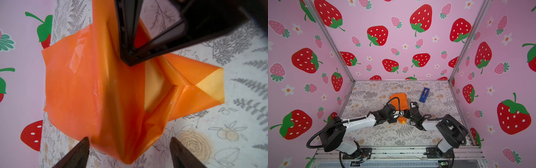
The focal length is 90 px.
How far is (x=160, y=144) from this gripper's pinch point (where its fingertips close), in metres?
0.07

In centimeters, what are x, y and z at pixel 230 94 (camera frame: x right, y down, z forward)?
(10.9, 0.7, 10.3)

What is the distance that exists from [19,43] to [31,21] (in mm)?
87

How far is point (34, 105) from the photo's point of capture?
40.4 cm

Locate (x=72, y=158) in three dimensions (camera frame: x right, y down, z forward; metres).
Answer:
(-0.042, 0.048, 0.067)

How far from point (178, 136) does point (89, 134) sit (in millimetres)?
113

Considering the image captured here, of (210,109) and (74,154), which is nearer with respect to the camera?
(74,154)

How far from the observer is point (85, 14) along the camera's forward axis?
0.25 m

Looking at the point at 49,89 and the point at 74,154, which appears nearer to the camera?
the point at 74,154

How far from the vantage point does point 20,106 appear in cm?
36.9

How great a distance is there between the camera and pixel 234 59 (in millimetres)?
101

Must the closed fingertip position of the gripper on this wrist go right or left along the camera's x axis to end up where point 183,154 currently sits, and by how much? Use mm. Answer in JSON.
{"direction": "right", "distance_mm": 40}

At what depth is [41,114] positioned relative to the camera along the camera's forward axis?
427mm

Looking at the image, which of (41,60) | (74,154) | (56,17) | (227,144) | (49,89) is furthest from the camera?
(41,60)

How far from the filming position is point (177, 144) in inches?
3.18

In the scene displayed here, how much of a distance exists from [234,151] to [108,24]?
0.17 m

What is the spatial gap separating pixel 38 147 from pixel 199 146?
0.65 meters

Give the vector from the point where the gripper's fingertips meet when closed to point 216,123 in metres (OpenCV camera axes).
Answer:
(0.099, -0.012, 0.013)

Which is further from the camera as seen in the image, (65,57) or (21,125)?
(21,125)

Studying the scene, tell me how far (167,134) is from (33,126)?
565 mm

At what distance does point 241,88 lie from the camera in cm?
9.8

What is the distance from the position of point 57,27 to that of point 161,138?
1.543 ft

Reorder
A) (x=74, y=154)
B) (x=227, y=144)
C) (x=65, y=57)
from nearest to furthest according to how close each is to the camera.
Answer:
(x=74, y=154), (x=227, y=144), (x=65, y=57)

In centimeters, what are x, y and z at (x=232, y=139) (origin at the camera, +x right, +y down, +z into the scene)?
(11.0, 5.2, 10.1)

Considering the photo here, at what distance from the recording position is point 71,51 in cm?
12.6

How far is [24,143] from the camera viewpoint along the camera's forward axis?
39.8 cm

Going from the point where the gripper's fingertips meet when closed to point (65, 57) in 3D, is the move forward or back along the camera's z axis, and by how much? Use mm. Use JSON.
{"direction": "forward", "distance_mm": 38}
